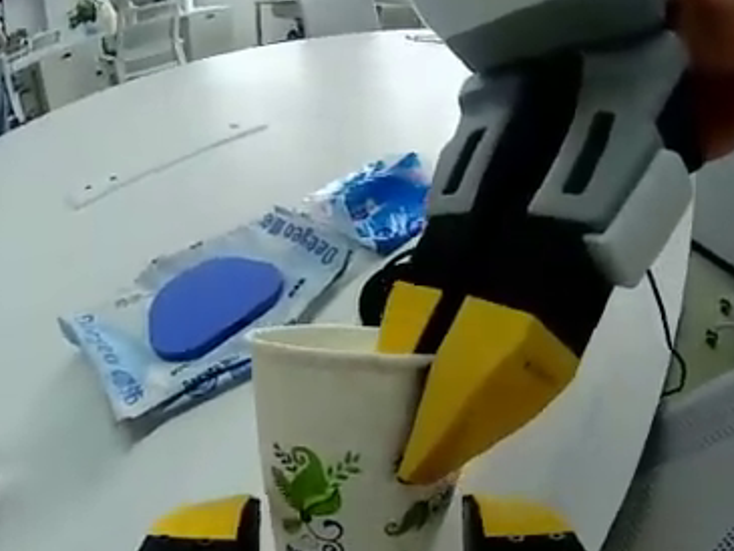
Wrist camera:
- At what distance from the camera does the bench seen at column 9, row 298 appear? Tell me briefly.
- The bench seen at column 9, row 298 is at a depth of 11.4 in.
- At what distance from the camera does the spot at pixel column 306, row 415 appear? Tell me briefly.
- The spot at pixel column 306, row 415 is at a depth of 3.7 in.
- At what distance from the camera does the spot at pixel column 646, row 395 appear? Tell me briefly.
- The spot at pixel column 646, row 395 is at a depth of 10.0 in.
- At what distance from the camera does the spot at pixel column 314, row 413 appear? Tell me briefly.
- The spot at pixel column 314, row 413 is at a depth of 3.7 in.
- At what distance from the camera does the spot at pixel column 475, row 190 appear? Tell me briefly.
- The spot at pixel column 475, row 190 is at a depth of 4.3 in.
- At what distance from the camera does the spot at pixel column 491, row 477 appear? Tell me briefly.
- The spot at pixel column 491, row 477 is at a depth of 8.3 in.
